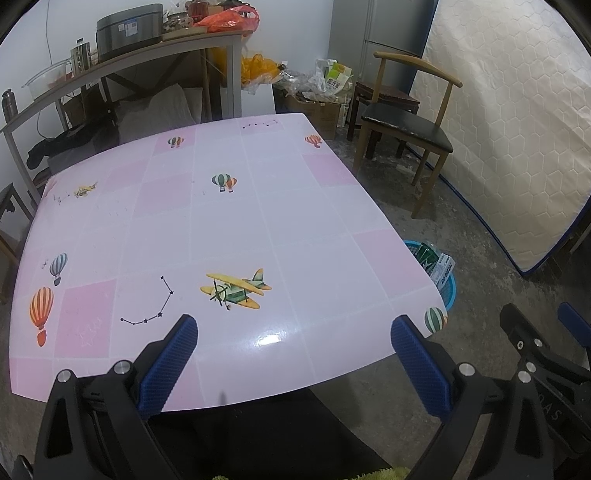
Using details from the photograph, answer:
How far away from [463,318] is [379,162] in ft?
3.36

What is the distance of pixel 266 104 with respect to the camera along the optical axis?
1472 mm

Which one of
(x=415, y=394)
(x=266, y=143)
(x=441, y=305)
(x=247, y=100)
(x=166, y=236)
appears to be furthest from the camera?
(x=247, y=100)

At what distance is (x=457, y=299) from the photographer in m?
0.77

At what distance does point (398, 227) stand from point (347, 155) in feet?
2.00

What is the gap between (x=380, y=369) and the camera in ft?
1.96

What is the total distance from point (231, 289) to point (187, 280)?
5.1cm

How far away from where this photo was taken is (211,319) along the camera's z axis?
20.7 cm

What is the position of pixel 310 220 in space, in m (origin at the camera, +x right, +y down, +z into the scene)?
(0.019, -0.025, 0.305)

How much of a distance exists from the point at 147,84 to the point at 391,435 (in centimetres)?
220.2

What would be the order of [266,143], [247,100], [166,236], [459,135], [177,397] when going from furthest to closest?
1. [247,100]
2. [459,135]
3. [266,143]
4. [166,236]
5. [177,397]

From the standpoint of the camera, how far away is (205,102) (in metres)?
1.22

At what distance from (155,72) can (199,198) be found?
5.220ft

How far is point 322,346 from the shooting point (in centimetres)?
19.8

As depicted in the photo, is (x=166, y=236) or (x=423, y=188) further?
(x=423, y=188)

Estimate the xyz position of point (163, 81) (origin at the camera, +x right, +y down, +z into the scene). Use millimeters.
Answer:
(-896, -1112, 1192)

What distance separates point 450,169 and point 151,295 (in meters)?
1.65

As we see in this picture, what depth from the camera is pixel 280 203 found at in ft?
1.06

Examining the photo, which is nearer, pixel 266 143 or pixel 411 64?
pixel 266 143

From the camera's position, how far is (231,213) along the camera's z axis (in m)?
0.30

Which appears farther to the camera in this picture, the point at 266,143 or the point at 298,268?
the point at 266,143

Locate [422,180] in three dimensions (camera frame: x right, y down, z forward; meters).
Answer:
(0.784, -0.379, 1.302)

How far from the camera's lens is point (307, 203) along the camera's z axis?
32.9 centimetres
